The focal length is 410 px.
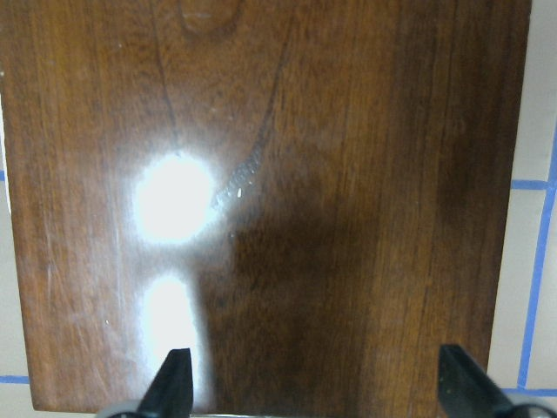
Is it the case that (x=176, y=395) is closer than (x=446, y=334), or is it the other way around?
(x=176, y=395)

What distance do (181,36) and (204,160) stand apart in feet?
0.189

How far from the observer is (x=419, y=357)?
0.714ft

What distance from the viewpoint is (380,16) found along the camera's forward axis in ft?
0.609

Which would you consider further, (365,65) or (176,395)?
(365,65)

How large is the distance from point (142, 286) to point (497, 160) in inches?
7.43

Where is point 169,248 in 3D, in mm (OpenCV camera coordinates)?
(-59, 21, 207)

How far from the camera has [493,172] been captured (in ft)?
0.651

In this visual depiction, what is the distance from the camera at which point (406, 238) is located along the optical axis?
20.5 cm

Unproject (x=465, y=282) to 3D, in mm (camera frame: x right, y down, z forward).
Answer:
(92, 38, 209)

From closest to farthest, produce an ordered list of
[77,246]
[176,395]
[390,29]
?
[176,395] → [390,29] → [77,246]

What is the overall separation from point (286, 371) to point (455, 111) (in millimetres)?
158

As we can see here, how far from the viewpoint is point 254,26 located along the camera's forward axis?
0.611 ft

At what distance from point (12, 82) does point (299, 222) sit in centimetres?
15.2

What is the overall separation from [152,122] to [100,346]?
12.2 cm

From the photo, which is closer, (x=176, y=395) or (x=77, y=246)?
(x=176, y=395)

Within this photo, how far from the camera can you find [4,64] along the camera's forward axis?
190mm

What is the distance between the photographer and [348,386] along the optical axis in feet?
0.726

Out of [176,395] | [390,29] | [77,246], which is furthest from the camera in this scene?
[77,246]

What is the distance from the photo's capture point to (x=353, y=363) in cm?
21.9

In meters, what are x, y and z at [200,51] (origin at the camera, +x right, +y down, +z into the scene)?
(-0.039, -0.072, 0.189)

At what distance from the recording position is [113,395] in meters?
0.223

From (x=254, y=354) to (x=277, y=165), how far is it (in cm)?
10.2
